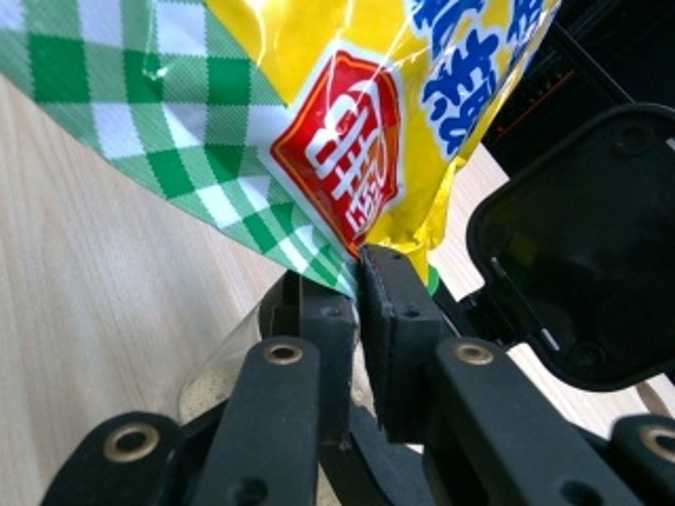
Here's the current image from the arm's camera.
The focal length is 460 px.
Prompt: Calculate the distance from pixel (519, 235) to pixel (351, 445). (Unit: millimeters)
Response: 107 millimeters

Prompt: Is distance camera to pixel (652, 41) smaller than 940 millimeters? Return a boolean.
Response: false

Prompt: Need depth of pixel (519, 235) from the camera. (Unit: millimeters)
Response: 162 millimeters

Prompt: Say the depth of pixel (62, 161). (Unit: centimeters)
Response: 19.8 centimeters

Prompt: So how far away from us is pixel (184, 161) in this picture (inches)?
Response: 2.5 inches

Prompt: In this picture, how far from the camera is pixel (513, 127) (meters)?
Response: 2.000 meters

